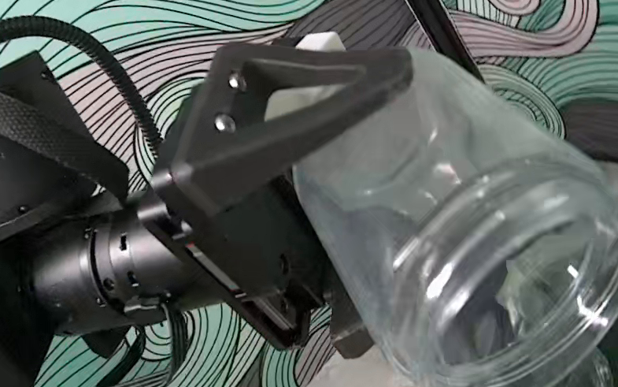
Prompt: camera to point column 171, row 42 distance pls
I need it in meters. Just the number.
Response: 0.647

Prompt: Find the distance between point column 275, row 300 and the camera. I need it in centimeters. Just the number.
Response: 22.0

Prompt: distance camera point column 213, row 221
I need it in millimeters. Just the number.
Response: 189

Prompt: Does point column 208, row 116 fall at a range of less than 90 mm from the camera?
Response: no

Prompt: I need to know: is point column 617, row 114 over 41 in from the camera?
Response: no

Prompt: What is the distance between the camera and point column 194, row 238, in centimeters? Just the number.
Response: 19.4

